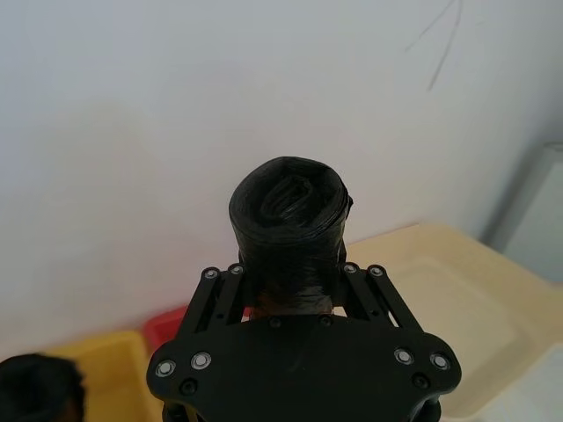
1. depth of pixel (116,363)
33.7 cm
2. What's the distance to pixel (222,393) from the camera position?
9.5 cm
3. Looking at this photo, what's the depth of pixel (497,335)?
54.6 cm
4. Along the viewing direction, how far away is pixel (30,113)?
21.3 cm
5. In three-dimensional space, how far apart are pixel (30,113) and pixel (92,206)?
7.6 cm
